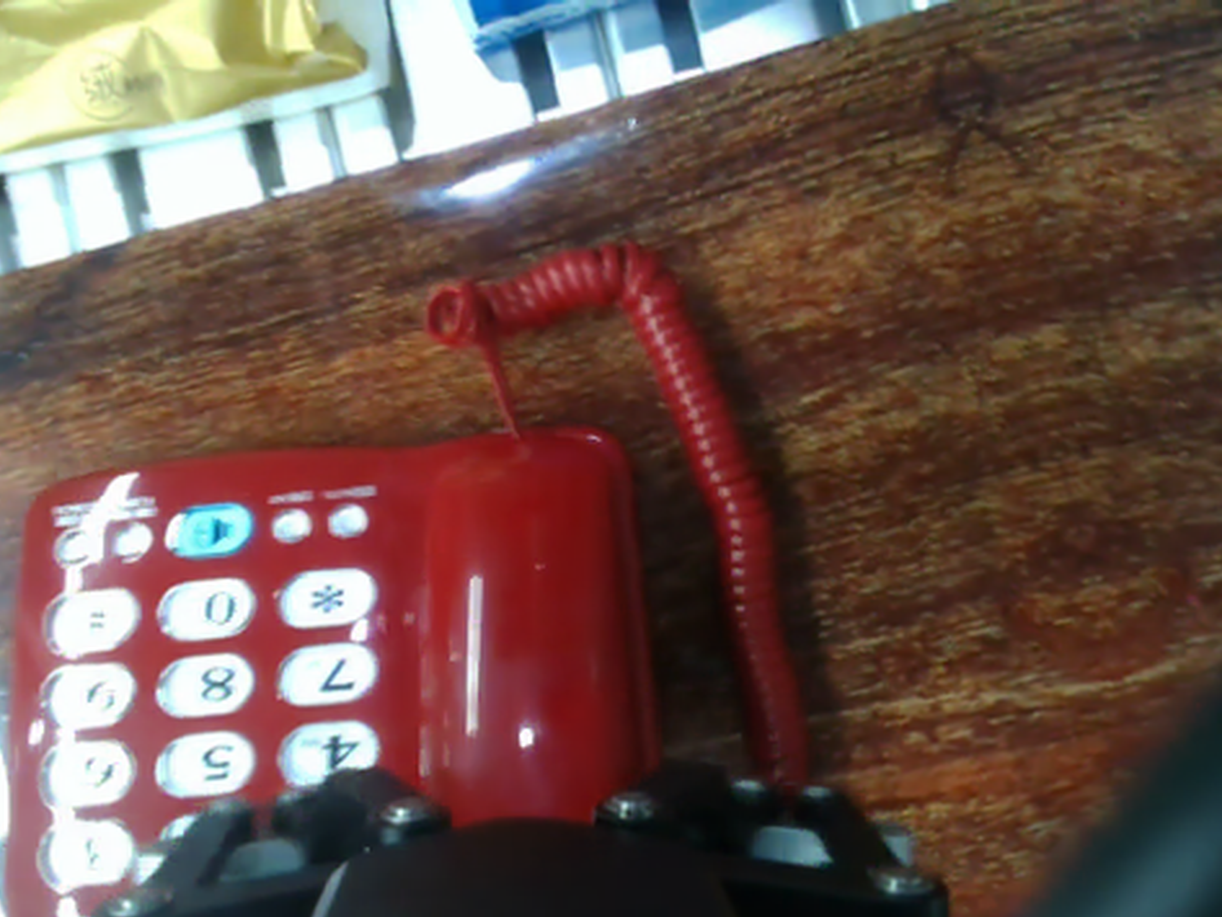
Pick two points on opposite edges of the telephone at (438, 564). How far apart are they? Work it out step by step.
Actual span: about 19.2 cm
Opposite edges: (17, 647), (757, 502)
Span in the image = sqrt((757 - 17)^2 + (647 - 502)^2) = 754 px
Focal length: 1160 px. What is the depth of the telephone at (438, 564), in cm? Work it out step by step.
Depth = focal length * actual span / span in the image = 1160 * 19.2 / 754 = 29.5 cm
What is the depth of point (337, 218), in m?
0.323
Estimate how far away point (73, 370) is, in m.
0.330
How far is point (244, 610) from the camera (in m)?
0.287
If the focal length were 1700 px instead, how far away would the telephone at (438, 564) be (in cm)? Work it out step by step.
Depth = focal length * actual span / span in the image = 1700 * 19.2 / 754 = 43.3 cm
